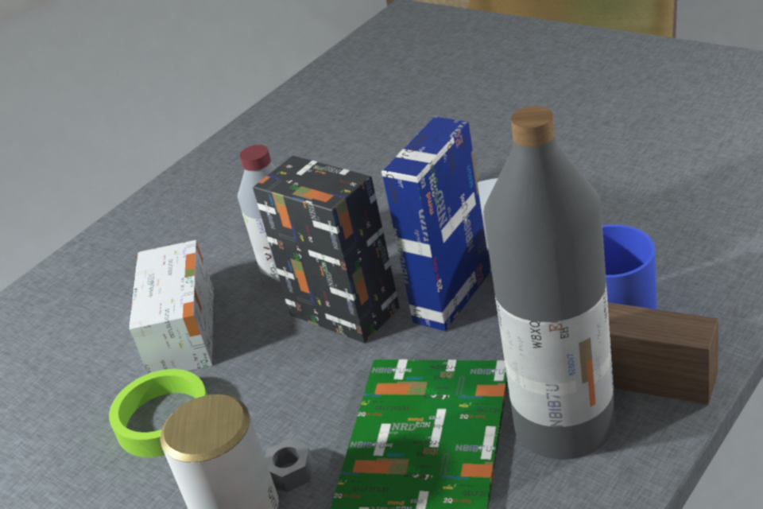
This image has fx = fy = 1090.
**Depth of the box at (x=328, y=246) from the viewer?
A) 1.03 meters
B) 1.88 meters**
A

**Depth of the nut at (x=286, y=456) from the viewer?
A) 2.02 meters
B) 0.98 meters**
B

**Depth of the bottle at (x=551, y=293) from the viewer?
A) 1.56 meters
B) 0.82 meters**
B

